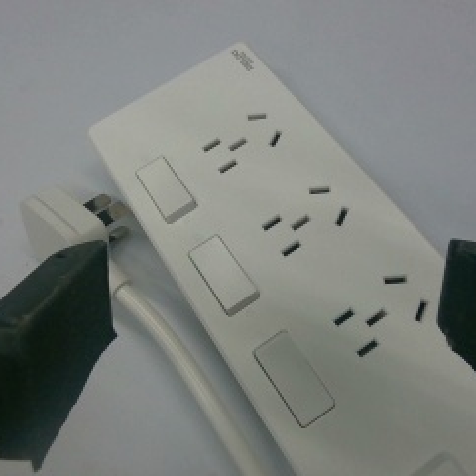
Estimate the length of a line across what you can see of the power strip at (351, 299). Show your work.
Actual span ≈ 8.4 cm
Edges: (248, 394), (421, 237)
Span in the image = √((421 − 248)² + (394 − 237)²) = 234 px
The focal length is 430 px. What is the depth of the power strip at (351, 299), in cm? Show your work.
Distance = focal length × actual span / span in the image = 430 × 8.4 / 234 = 15.4 cm
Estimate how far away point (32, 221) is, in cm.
17.1
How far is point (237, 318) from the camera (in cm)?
15.4
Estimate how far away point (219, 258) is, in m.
0.16
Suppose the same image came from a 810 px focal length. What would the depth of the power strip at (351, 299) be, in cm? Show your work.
Distance = focal length × actual span / span in the image = 810 × 8.4 / 234 = 29.1 cm
